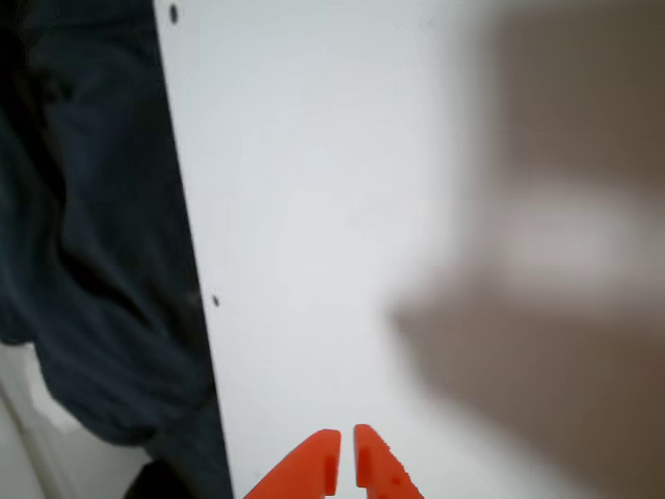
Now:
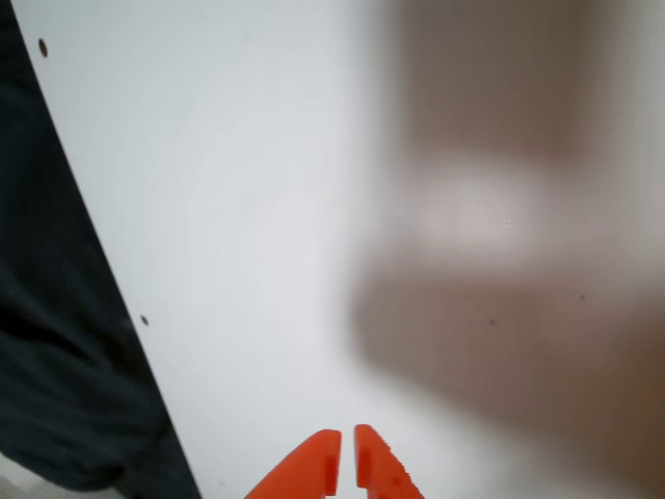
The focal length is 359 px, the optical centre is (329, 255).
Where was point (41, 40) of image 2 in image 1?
[172, 5]
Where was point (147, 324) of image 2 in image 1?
[217, 305]
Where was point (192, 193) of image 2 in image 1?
[299, 185]
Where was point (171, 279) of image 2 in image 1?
[254, 266]
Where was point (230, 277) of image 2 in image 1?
[319, 276]
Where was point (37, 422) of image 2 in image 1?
[89, 374]
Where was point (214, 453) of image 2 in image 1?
[256, 445]
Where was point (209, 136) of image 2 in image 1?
[334, 128]
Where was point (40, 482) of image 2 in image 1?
[77, 428]
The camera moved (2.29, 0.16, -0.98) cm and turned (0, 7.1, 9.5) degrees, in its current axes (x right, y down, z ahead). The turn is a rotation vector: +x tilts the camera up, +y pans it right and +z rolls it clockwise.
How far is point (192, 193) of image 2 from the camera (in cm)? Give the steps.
Match in image 1: (299, 185)
Lens distortion: small
Corrected for the turn = (299, 185) rotated by (0, -7.1, -9.5) degrees = (242, 193)
Shift in x = 242 - 192 = 50 px
Pixels from centre = 242 - 329 = -87 px
Depth = (focal length * move right - pixels from centre * move ahead) / shift = (359 * 2.29 - (-87) * (-0.98)) / 50 = (822.11 - 85.26) / 50 = 736.85 / 50 = 14.7 cm
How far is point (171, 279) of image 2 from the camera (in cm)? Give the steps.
Match in image 1: (254, 266)
Lens distortion: small
Corrected for the turn = (254, 266) rotated by (0, -7.1, -9.5) degrees = (209, 283)
Shift in x = 209 - 171 = 38 px
Pixels from centre = 209 - 329 = -120 px
Depth = (focal length * move right - pixels from centre * move ahead) / shift = (359 * 2.29 - (-120) * (-0.98)) / 38 = (822.11 - 117.6) / 38 = 704.51 / 38 = 18.5 cm
